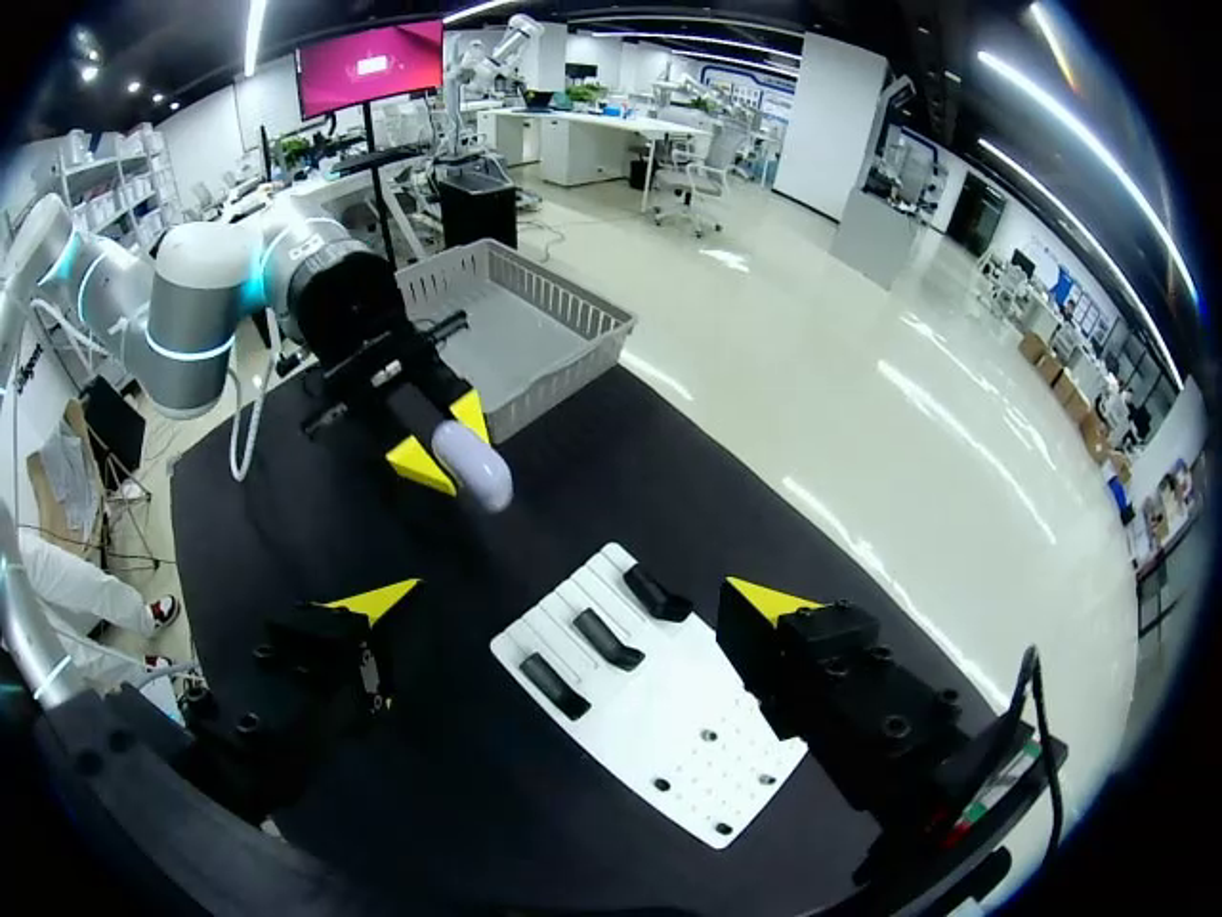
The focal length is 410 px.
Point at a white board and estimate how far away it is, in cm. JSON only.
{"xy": [661, 713], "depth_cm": 28.5}
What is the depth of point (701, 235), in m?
2.725
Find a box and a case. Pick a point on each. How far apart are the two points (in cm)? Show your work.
Box: at (514, 342), depth: about 56.1 cm
Case: at (470, 467), depth: about 19.5 cm
Offset across the image: about 16.5 cm
Depth offset = 56.1 - 19.5 = 36.6 cm
Straight-line distance = sqrt(offset across the image^2 + depth offset^2) = sqrt(16.5^2 + 36.6^2) = 40.1 cm
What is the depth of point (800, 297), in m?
2.308
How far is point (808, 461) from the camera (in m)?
1.477
